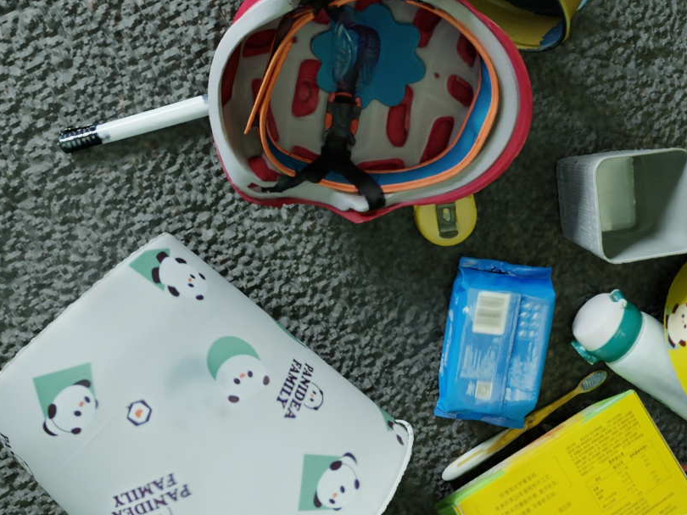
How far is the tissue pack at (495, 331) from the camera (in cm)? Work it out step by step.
Edges: (507, 262), (480, 421)
Physical size parallel to the image plane: about 15.0 cm
Apparent size = sqrt((507 - 480)^2 + (421 - 262)^2) = 161 px
Focal length: about 780 px
Distance from the camera = focal length * physical size / apparent size = 780 * 15.0 / 161 = 72.7 cm
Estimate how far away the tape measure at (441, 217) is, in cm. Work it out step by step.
Edges: (416, 226), (477, 215)
Physical size parallel to the image plane: about 5.6 cm
Apparent size = sqrt((477 - 416)^2 + (226 - 215)^2) = 62 px
Distance from the camera = focal length * physical size / apparent size = 780 * 5.6 / 62 = 70.5 cm
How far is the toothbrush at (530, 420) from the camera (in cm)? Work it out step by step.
Edges: (441, 478), (607, 373)
Physical size parallel to the image plane: about 19.1 cm
Apparent size = sqrt((607 - 441)^2 + (478 - 373)^2) = 196 px
Distance from the camera = focal length * physical size / apparent size = 780 * 19.1 / 196 = 76.0 cm
